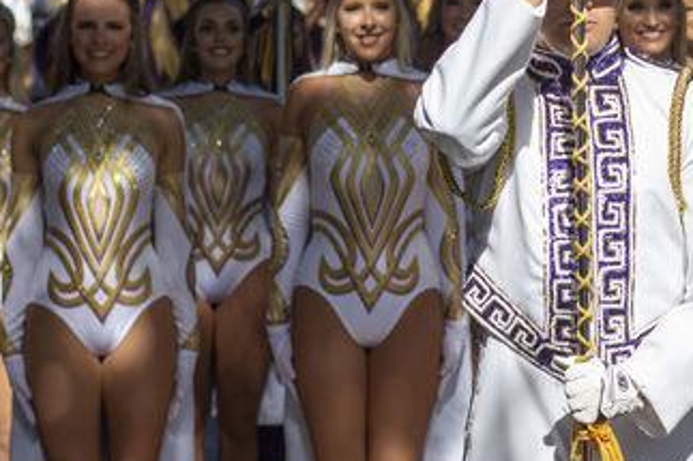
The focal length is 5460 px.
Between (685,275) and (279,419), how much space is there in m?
7.72

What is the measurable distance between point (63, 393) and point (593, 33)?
3.95 m

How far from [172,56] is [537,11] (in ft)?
52.5

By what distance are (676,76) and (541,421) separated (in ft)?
2.68

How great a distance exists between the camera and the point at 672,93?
11.1m

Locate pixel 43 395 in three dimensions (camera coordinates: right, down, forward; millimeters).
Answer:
(-810, 443, 14668)

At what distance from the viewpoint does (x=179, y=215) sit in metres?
15.2

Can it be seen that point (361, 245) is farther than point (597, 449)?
Yes

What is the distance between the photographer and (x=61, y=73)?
1533cm

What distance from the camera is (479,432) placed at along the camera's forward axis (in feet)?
36.4

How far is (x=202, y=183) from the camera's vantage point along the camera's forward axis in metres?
18.4

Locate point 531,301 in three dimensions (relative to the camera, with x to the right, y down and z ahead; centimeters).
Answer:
(37, 14, 1093)

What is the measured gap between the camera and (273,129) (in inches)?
728

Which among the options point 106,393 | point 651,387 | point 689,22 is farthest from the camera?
point 689,22

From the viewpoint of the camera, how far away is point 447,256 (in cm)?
1541

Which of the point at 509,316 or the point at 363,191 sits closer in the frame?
the point at 509,316

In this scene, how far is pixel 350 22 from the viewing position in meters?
15.5

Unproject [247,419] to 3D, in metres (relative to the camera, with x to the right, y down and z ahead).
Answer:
(-0.33, 0.62, 18.05)

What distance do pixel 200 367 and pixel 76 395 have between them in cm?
344

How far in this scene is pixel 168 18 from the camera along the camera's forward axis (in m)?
27.4

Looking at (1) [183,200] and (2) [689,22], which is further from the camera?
(2) [689,22]

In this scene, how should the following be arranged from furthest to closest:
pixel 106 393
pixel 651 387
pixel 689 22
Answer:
pixel 689 22 > pixel 106 393 > pixel 651 387

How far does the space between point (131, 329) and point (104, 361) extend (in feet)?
0.38
